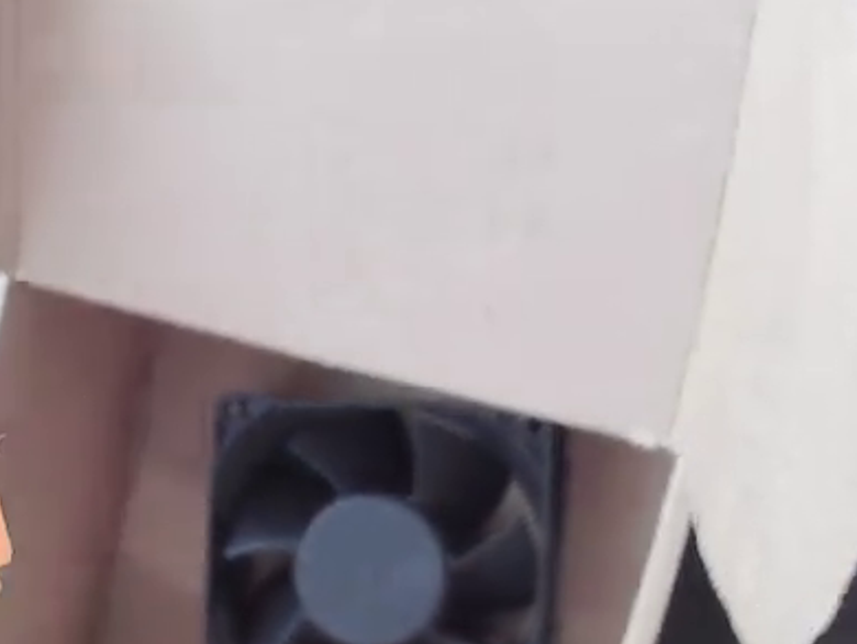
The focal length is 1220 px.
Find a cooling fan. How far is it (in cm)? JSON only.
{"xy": [383, 537], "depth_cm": 31.4}
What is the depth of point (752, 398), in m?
0.195
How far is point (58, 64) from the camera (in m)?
0.260
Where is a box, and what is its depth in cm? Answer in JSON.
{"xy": [324, 80], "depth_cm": 24.0}
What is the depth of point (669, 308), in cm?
23.2
